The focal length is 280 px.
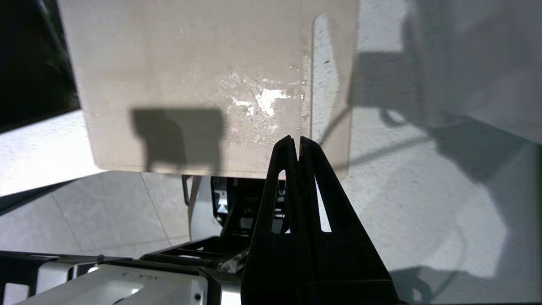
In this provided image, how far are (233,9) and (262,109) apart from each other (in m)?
0.124

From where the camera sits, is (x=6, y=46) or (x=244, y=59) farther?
(x=6, y=46)

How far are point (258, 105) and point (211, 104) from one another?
6.4cm

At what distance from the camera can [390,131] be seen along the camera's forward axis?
1.138ft

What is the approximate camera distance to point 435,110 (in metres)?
0.329

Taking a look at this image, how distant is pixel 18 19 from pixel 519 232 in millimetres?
890

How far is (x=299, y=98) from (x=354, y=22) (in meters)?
0.106

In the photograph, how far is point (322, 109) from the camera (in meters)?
0.356

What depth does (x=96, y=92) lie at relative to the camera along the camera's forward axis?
389 millimetres

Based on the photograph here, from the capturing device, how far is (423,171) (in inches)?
13.78

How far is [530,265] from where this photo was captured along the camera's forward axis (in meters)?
0.331

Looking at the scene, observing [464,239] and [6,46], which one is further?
[6,46]

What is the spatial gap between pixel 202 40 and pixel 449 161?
340 millimetres

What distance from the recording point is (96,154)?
0.413 meters

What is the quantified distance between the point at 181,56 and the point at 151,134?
0.385ft

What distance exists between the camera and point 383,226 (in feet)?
1.221

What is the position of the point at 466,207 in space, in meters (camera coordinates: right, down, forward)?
(0.244, 0.068, 0.347)

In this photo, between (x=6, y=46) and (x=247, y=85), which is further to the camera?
(x=6, y=46)

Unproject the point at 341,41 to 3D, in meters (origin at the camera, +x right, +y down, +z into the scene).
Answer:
(0.082, -0.129, 0.331)

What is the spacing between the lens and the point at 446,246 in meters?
0.356

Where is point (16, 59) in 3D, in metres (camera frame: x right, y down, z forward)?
(-0.482, -0.176, 0.531)
